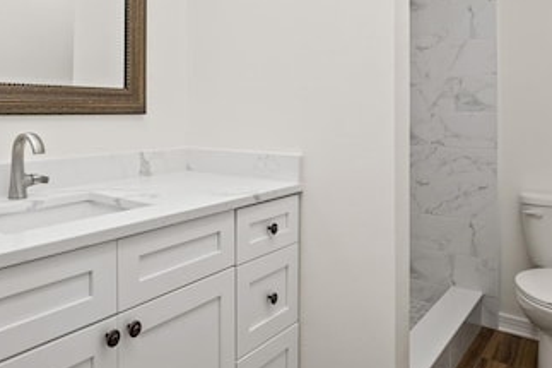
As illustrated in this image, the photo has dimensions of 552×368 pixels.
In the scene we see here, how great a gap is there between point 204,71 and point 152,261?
1.03 metres

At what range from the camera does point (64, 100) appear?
161cm

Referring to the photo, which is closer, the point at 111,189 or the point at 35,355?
the point at 35,355

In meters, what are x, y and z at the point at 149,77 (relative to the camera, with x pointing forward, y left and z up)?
(1.93, 0.53, 0.44)

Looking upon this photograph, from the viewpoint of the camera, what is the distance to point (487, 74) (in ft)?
9.07

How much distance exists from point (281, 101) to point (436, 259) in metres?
1.63

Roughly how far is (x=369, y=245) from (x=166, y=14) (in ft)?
3.97

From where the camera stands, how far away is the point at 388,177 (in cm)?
165

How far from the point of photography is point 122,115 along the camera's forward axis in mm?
1836

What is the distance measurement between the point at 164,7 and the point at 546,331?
2014mm

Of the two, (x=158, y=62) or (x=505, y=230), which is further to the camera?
(x=505, y=230)

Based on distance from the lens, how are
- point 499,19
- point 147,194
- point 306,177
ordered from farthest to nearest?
point 499,19, point 306,177, point 147,194

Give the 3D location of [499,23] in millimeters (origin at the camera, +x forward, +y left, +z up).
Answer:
(2701, -1136, 851)

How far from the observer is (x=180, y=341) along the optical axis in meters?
1.37

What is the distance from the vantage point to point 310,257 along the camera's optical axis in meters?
1.85

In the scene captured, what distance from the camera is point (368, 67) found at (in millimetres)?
1635

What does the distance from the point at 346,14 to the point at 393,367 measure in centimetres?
114

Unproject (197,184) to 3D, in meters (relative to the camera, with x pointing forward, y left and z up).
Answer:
(1.77, 0.29, 0.00)

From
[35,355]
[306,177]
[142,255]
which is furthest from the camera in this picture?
[306,177]

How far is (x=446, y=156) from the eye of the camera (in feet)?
9.65

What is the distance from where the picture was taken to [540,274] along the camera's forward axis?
2.45 m

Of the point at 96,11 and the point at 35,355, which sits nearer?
the point at 35,355

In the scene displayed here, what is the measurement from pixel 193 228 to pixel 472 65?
2.05 metres
